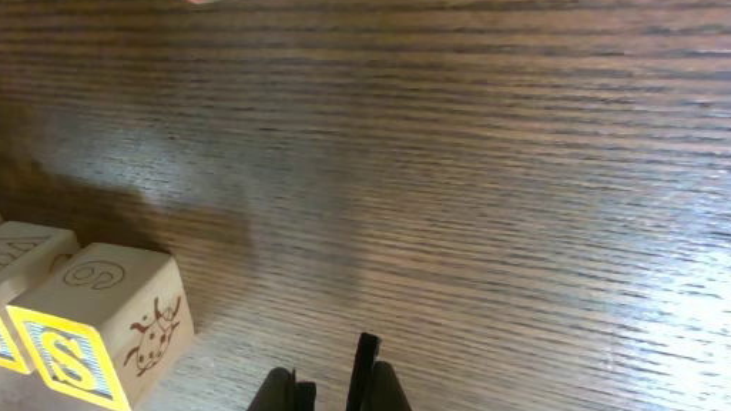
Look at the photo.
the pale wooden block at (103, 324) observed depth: 105 mm
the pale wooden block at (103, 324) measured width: 44 mm
